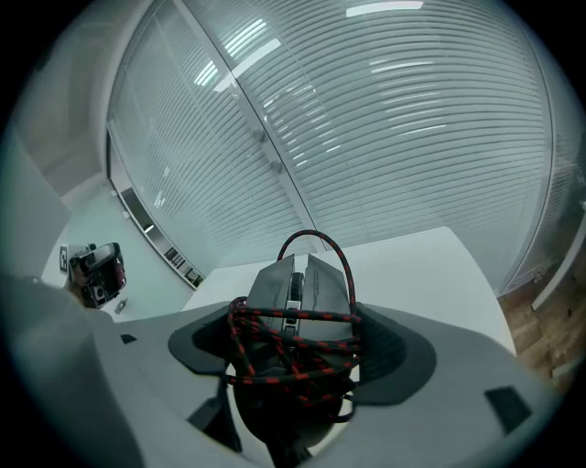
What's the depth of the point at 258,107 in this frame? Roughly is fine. 0.29m
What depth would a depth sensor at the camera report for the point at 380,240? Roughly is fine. 0.39m
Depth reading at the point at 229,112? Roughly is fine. 0.32m
